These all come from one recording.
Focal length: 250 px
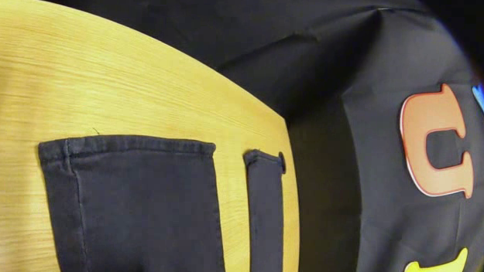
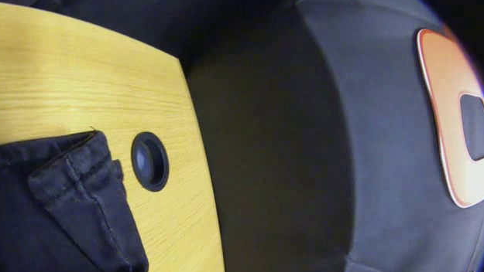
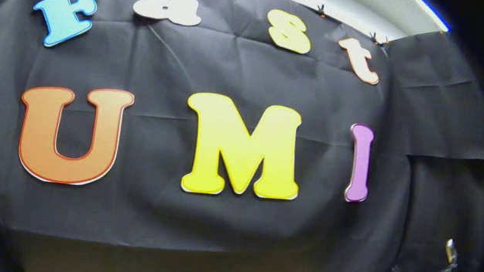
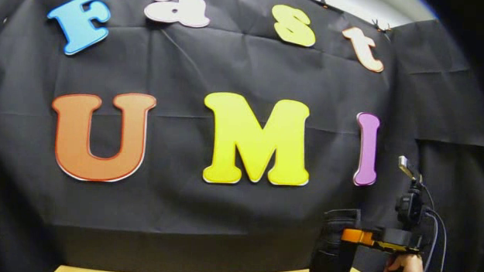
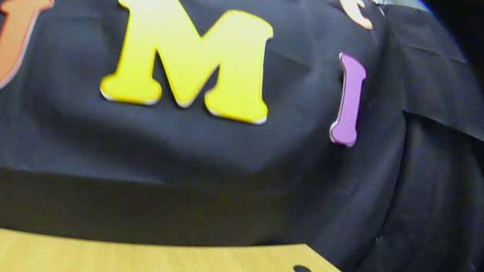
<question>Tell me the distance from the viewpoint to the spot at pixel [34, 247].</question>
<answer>Approximately 0.297 metres.</answer>
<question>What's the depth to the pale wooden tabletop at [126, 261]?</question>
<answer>Approximately 0.375 metres.</answer>
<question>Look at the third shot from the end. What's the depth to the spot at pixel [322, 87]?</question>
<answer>Approximately 0.868 metres.</answer>
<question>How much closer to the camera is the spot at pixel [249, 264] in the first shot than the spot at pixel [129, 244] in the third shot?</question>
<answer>0.188 metres.</answer>
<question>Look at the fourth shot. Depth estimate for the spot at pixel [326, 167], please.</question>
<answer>Approximately 0.827 metres.</answer>
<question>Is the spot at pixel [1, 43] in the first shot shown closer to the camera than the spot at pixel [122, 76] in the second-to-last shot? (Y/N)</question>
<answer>Y.</answer>
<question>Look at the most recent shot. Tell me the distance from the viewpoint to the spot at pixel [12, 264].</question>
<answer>Approximately 0.221 metres.</answer>
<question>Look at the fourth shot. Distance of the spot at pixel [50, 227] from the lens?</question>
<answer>Approximately 0.510 metres.</answer>
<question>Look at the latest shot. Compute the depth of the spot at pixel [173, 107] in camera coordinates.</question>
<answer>Approximately 0.463 metres.</answer>
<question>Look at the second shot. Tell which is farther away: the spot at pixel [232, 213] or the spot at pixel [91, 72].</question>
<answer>The spot at pixel [232, 213].</answer>
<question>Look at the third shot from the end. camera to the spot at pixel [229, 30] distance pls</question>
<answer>Approximately 0.821 metres.</answer>
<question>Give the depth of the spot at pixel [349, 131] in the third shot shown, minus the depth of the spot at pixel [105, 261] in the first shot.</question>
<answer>0.715 metres.</answer>
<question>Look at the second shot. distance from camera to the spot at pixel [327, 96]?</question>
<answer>Approximately 0.260 metres.</answer>
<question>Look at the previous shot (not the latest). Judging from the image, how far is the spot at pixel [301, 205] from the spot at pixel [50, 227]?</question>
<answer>Approximately 0.804 metres.</answer>
